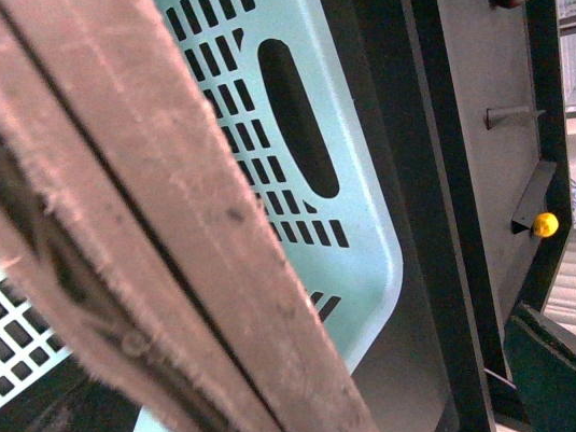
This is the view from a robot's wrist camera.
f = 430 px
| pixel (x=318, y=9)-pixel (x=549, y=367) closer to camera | Pixel (x=549, y=367) |
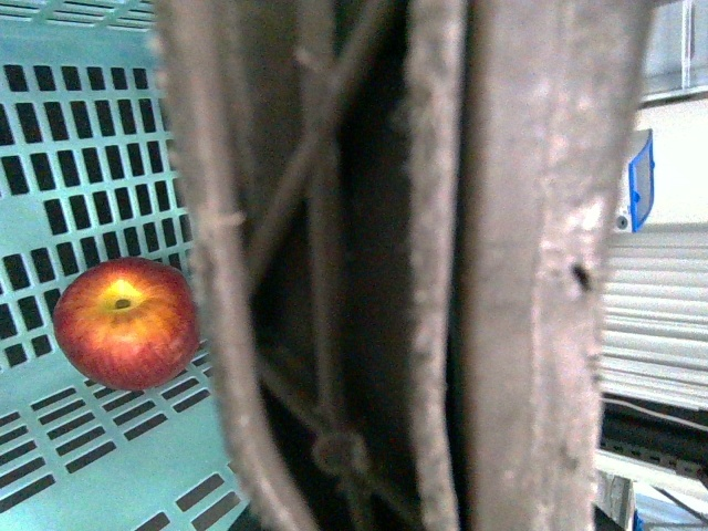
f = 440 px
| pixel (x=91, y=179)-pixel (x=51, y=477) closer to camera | Pixel (x=51, y=477) |
